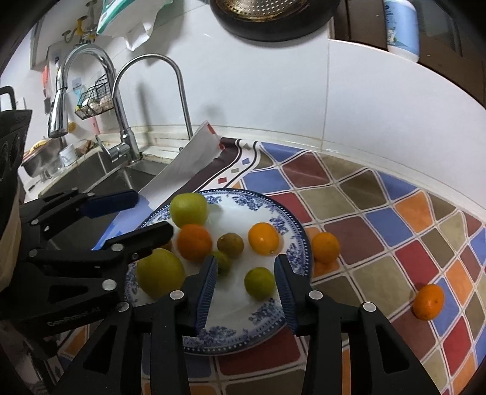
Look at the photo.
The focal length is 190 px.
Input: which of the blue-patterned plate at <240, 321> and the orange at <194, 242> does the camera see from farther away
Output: The orange
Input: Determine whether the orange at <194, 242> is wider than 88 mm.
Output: Nope
